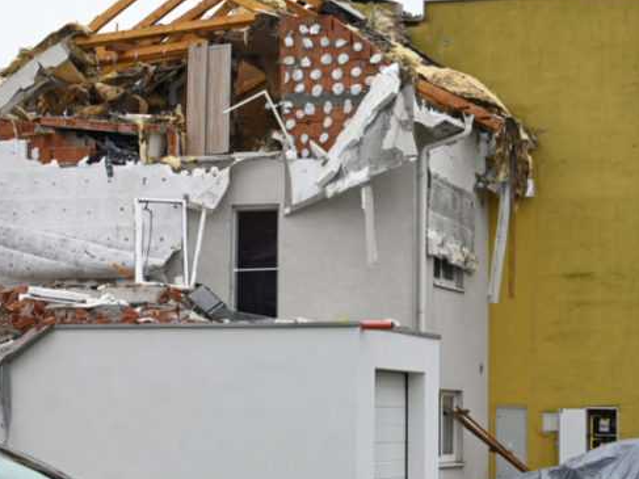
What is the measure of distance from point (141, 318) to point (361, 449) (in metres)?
4.16

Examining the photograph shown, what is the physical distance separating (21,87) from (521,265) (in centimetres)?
975

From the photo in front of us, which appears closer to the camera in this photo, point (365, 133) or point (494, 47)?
point (365, 133)

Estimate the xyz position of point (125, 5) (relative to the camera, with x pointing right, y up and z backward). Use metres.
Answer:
(-3.46, 4.16, -29.61)

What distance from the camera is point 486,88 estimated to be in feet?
100

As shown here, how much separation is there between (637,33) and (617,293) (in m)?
4.81

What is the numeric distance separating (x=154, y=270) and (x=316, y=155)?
3.32 metres

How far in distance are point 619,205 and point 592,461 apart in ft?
25.8

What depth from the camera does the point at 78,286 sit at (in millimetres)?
27762

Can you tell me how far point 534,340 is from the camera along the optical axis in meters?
30.8

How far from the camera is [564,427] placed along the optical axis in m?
30.3

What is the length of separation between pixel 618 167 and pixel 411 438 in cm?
911

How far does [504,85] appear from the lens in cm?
3111

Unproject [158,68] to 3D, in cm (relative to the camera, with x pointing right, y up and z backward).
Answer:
(-289, 305, -2971)

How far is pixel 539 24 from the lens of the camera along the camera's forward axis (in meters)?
31.0

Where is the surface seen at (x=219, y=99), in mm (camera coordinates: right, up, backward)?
(-1708, 2405, -28396)

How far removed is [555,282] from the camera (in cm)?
3075

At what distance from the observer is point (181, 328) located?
22.4 metres

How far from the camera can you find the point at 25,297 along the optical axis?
25297mm

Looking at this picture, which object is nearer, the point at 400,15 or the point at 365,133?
the point at 365,133
